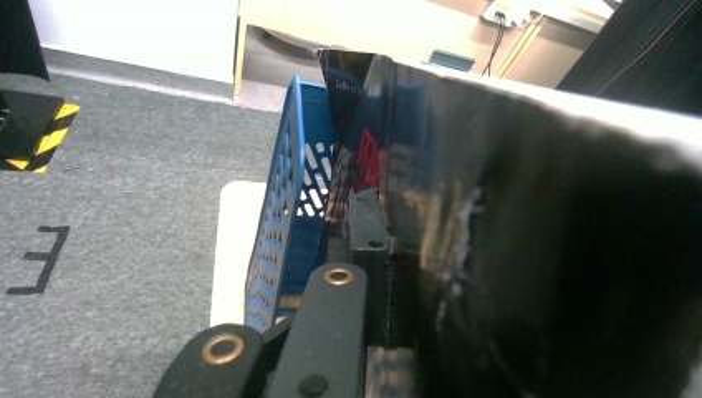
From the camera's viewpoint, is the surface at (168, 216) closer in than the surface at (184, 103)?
yes
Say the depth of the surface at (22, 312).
85 cm
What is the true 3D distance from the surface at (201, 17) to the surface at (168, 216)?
75 cm
